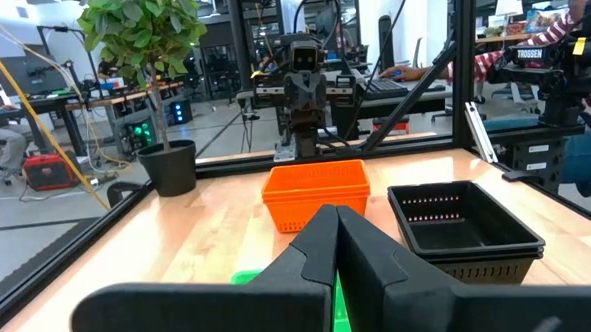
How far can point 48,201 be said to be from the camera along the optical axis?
10.830ft

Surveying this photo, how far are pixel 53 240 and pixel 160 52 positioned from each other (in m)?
2.546

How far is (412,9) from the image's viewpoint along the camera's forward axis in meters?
4.211

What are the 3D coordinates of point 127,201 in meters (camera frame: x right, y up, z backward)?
(-0.335, -0.071, -0.651)

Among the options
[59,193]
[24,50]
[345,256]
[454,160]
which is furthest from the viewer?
[24,50]

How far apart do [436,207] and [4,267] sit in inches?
110.50

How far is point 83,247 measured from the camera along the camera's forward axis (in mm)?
510

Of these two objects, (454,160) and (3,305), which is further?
(454,160)

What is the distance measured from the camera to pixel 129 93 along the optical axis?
15.317ft

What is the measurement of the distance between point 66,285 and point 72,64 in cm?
485.2

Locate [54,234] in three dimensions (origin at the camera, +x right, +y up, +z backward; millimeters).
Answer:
(-1899, -540, -2573)

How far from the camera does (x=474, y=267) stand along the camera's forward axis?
0.294 metres

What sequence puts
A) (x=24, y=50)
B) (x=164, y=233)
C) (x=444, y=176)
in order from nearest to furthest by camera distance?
1. (x=164, y=233)
2. (x=444, y=176)
3. (x=24, y=50)

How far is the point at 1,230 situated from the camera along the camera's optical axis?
2.755m

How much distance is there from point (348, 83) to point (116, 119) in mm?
4822

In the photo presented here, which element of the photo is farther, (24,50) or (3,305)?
(24,50)

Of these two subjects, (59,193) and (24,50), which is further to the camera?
(24,50)

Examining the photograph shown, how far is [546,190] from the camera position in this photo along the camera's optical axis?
1.640ft

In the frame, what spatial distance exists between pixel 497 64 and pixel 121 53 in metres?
0.964

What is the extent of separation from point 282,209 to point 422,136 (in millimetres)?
530

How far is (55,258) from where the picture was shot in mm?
474

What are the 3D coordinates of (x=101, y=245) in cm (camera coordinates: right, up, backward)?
(-31.2, -12.8, -52.5)

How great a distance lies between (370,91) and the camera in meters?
1.195
